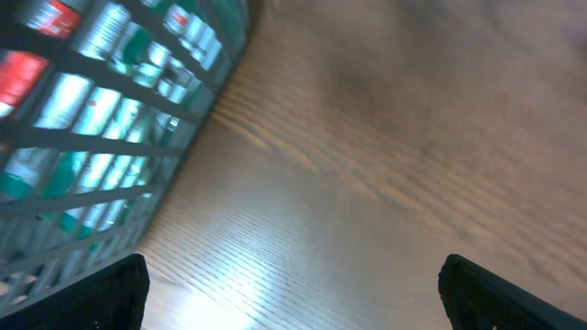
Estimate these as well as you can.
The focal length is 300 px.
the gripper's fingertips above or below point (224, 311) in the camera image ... above
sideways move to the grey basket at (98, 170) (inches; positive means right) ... -5
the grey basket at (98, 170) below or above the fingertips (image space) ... above
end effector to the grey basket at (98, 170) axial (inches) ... 4
